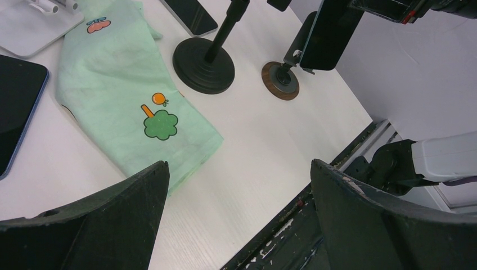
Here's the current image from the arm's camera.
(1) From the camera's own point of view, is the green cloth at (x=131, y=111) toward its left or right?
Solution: Left.
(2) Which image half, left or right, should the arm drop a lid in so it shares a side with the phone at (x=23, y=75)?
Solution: Left.
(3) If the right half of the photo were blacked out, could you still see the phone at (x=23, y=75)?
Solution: Yes.
